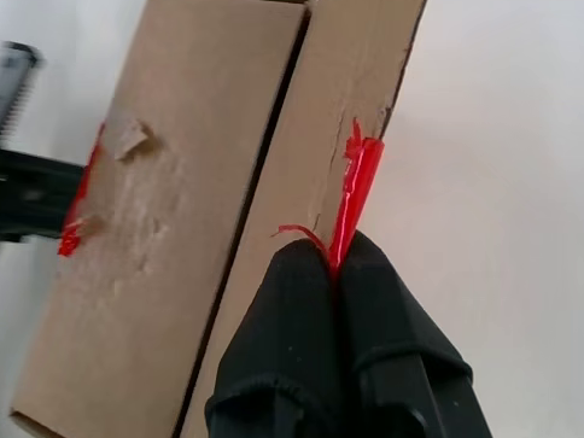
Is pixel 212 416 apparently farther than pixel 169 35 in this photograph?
No

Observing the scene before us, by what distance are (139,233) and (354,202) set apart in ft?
0.309

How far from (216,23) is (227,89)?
0.079 ft

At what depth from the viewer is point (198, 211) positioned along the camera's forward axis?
0.472 ft

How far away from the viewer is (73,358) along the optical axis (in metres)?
0.147

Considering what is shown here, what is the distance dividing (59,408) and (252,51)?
0.404 ft

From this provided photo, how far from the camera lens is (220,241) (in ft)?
0.451

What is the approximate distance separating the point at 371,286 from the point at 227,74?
4.03 inches

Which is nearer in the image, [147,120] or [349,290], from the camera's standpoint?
[349,290]

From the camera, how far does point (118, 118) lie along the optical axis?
0.164m

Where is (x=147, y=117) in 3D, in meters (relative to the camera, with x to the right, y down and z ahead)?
(-0.049, -0.034, 0.159)

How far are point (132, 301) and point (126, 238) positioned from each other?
0.021 metres

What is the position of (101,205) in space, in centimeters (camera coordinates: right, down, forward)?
(-6.4, -0.5, 16.0)

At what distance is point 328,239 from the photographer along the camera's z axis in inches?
3.15

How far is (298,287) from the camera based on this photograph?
6.8 cm

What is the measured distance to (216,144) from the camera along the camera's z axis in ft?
0.479

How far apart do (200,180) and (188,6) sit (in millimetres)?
61

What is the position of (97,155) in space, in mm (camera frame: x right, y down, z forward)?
(-68, -23, 166)

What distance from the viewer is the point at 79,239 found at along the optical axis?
0.160 m

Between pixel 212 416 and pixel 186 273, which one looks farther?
pixel 186 273

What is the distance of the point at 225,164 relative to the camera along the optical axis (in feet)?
0.469
